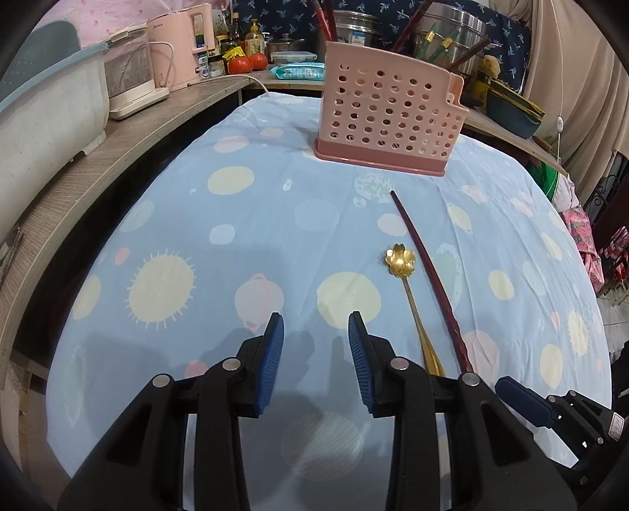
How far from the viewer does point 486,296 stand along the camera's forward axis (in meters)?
0.176

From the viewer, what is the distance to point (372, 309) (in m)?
0.167

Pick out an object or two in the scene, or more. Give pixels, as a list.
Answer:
- pink electric kettle (181,43)

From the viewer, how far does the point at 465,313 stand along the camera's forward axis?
0.166 m

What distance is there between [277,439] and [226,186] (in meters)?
0.235

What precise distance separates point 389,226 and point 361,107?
0.138 metres

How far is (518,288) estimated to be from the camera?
0.182m

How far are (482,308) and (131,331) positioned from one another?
0.937 feet

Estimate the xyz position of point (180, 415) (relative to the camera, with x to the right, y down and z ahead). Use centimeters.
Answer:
(-4.7, 5.6, 6.0)

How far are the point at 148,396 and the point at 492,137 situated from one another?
0.840 metres

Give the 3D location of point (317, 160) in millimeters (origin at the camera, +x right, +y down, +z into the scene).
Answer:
(3, -114, 279)

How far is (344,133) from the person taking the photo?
0.845ft

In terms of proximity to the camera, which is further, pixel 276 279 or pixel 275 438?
pixel 276 279

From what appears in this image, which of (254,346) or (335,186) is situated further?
(335,186)

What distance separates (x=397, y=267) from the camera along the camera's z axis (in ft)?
0.606

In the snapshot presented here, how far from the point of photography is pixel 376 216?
0.226 meters

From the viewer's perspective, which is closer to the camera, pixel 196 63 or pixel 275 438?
pixel 275 438

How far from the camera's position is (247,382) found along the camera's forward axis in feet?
0.235
